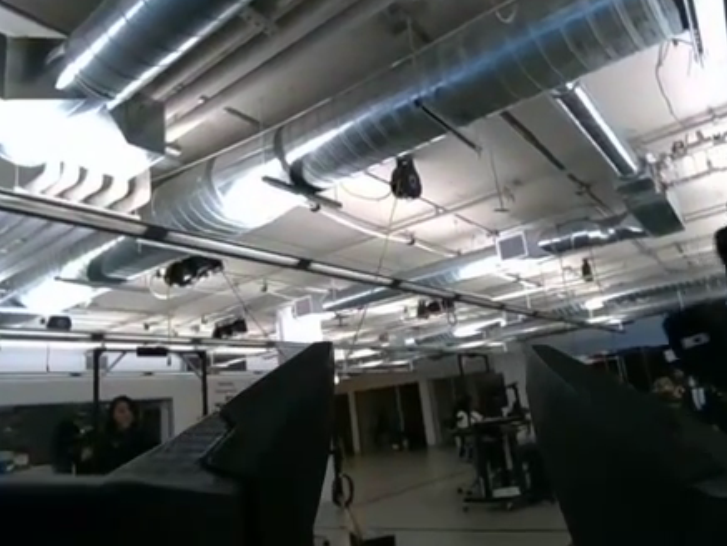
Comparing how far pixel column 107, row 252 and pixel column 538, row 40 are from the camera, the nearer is pixel column 538, row 40.
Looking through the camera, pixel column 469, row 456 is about 19 ft away.
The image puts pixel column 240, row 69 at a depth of 10 ft.
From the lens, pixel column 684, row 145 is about 13 ft away.
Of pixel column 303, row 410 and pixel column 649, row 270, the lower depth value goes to pixel column 303, row 410.
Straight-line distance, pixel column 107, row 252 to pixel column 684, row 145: 14 ft.
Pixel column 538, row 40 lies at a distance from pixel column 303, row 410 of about 9 ft.
